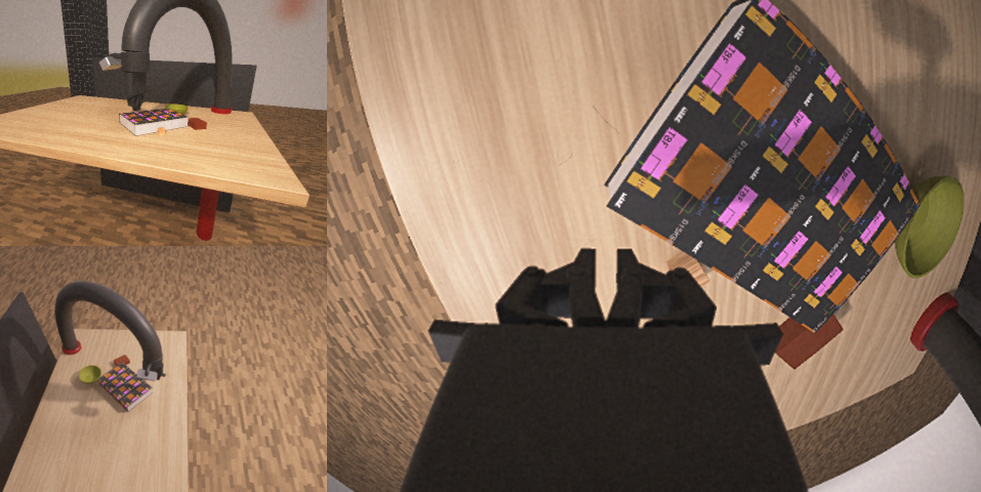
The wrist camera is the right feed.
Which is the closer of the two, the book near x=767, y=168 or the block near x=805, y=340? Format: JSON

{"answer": "book"}

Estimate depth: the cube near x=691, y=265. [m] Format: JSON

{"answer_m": 0.21}

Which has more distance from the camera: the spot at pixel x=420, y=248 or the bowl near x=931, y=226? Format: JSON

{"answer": "bowl near x=931, y=226"}

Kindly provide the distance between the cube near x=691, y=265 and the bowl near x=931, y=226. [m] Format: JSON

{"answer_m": 0.26}

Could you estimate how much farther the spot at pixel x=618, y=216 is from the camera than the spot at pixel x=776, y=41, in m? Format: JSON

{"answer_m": 0.07}

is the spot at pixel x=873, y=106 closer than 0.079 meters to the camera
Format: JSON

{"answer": false}

